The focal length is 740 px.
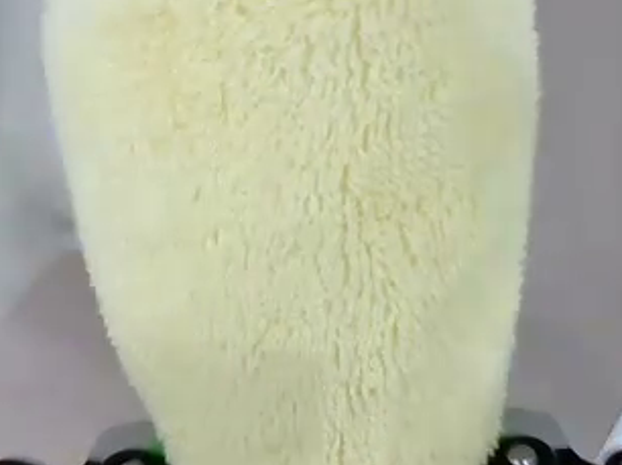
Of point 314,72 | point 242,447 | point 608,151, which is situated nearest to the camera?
point 314,72

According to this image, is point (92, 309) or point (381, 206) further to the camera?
point (92, 309)

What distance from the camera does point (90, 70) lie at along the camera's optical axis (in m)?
0.09

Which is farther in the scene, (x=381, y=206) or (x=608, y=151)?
(x=608, y=151)

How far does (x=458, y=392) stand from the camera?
3.99 inches

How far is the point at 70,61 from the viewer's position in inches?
3.41

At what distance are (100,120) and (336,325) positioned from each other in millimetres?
39

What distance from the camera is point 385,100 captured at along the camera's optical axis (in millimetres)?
84

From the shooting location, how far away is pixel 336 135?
85mm

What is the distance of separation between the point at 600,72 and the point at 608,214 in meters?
0.07

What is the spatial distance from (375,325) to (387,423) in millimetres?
15

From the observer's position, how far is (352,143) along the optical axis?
0.09 metres

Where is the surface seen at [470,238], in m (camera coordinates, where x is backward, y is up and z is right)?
(-0.095, -0.001, 0.021)

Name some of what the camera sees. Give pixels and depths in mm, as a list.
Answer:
- yellow roll (303, 197): 89 mm

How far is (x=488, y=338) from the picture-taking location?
10.2cm

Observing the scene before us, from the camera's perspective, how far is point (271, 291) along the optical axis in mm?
94

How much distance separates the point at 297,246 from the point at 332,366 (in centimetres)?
1.7

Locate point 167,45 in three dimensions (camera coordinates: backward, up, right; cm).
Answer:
(-8.2, 2.1, -1.7)
